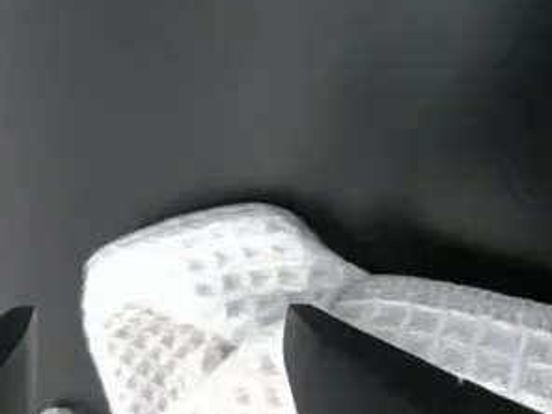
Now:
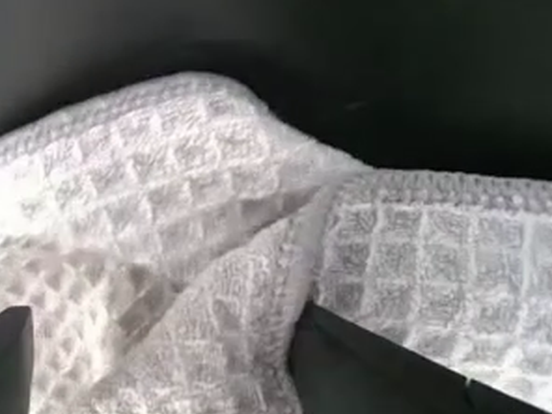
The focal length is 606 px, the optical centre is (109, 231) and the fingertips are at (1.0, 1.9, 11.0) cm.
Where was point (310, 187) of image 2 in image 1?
[327, 287]
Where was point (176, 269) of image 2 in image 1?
[234, 332]
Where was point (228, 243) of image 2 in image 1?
[271, 317]
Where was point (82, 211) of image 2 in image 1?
[180, 286]
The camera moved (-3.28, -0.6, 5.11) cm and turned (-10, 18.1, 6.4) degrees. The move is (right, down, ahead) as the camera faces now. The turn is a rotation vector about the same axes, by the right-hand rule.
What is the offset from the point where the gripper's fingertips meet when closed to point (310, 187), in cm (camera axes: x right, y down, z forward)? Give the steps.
Match in image 1: (327, 287)
Lens distortion: small
With the camera's turn undone = (327, 287) rotated by (10, -18.1, -6.4) degrees = (126, 167)
Shift in x = 126 − 310 = -184 px
Pixels from centre = 126 − 109 = 17 px
Depth = (focal length × move right − pixels from centre × move ahead) / shift = (606 × (-3.28) − 17 × 5.11) / (-184) = (-1987.68 − 86.87) / (-184) = -2074.55 / (-184) = 11.3 cm
Right of the camera = (x − centre x) × depth / focal length = (310 − 109) × 11.3 / 606 = 3.7 cm
Down from the camera = (y − centre y) × depth / focal length = (187 − 231) × 11.3 / 606 = -0.8 cm
Offset = (right, down, depth) − fingertips = (3.7, -0.8, 11.3) − (1.0, 1.9, 11.0) = (2.7, -2.7, 0.3) cm
Would closing now pinch that exact spot? no
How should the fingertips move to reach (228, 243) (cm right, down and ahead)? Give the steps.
Match in image 1: (271, 317)
Lens distortion: small
With the camera's turn undone = (271, 317) rotated by (10, -18.1, -6.4) degrees = (78, 202)
Shift in x = 78 − 228 = -150 px
Pixels from centre = 78 − 109 = -31 px
Depth = (focal length × move right − pixels from centre × move ahead) / shift = (606 × (-3.28) − (-31) × 5.11) / (-150) = (-1987.68 − (-158.41)) / (-150) = -1829.27 / (-150) = 12.2 cm
Right of the camera = (x − centre x) × depth / focal length = (228 − 109) × 12.2 / 606 = 2.4 cm
Down from the camera = (y − centre y) × depth / focal length = (243 − 231) × 12.2 / 606 = 0.2 cm
Offset = (right, down, depth) − fingertips = (2.4, 0.2, 12.2) − (1.0, 1.9, 11.0) = (1.4, -1.7, 1.2) cm
Would closing now pinch that exact spot? no
